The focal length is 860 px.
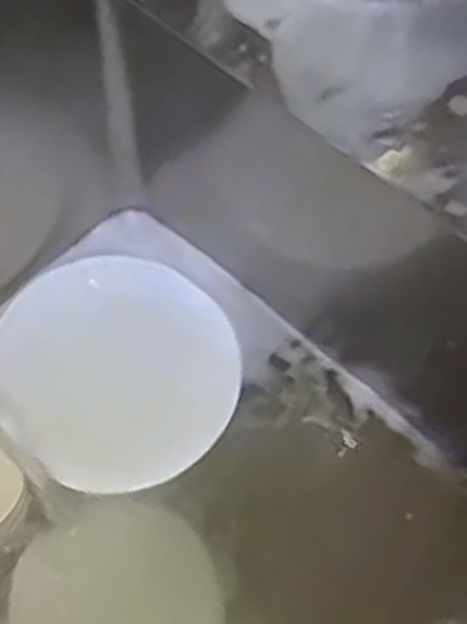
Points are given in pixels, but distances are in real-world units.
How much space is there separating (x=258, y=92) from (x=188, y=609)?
15.46 inches

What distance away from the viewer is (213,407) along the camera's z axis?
78.3cm

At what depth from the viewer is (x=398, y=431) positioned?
0.775 meters

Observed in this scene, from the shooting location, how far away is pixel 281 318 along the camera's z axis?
0.828m

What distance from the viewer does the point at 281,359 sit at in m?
0.791

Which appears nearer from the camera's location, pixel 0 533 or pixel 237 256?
pixel 0 533

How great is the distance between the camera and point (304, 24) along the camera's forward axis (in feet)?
2.167

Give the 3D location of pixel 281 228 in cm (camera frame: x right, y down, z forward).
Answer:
(3.9, -6.9, 75.8)

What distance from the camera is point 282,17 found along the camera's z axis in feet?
2.165

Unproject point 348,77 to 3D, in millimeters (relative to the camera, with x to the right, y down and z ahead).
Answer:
(78, -159, 639)

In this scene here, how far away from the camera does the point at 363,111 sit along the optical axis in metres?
0.637

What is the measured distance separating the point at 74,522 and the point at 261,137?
13.24 inches

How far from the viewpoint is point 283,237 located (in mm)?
769

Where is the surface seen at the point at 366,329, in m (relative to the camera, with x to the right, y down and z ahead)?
(0.121, 0.018, 0.811)

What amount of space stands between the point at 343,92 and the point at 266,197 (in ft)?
0.413

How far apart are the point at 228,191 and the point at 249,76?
0.443 feet

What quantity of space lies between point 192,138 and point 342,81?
14.7cm

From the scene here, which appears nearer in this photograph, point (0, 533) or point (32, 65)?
point (0, 533)

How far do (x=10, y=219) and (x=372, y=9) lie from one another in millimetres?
368

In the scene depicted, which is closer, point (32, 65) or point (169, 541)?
point (169, 541)

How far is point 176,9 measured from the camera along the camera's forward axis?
0.675m
